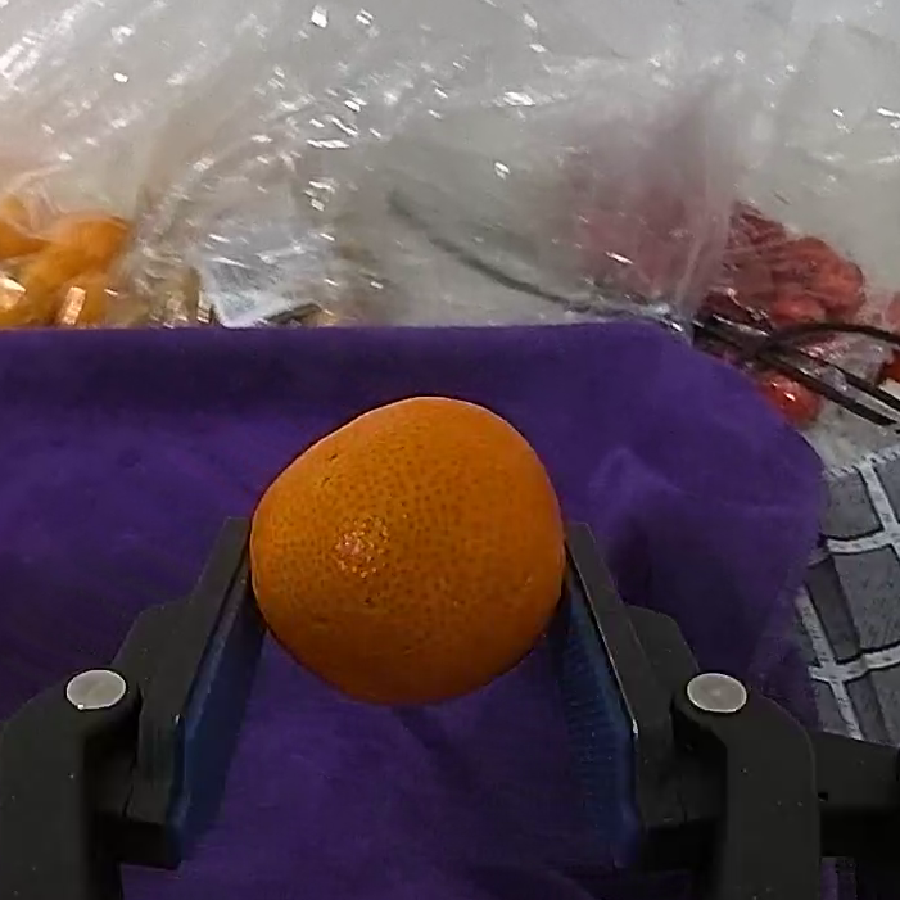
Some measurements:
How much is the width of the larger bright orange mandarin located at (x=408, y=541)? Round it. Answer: 4 cm
